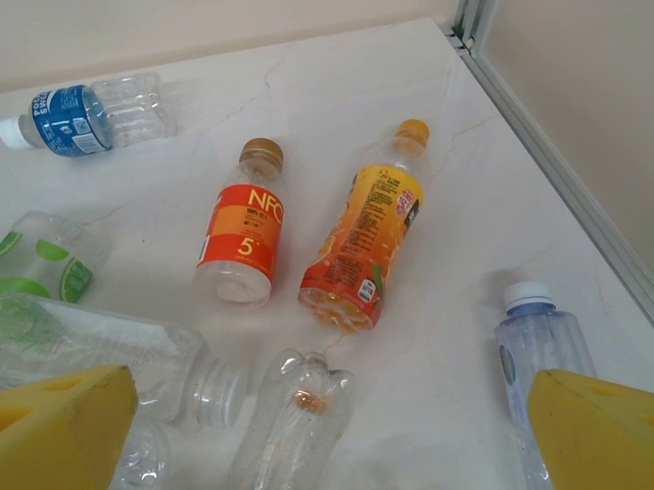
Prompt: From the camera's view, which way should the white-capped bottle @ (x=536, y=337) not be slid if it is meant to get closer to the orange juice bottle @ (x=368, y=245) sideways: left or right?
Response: right

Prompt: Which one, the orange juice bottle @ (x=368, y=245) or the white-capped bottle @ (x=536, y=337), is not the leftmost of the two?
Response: the white-capped bottle

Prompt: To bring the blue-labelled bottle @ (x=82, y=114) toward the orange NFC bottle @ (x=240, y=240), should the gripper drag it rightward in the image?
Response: yes

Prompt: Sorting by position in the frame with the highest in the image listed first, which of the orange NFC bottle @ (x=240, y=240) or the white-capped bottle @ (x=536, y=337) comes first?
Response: the orange NFC bottle

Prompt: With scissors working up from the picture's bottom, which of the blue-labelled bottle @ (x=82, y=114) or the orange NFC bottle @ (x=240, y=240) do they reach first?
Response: the orange NFC bottle

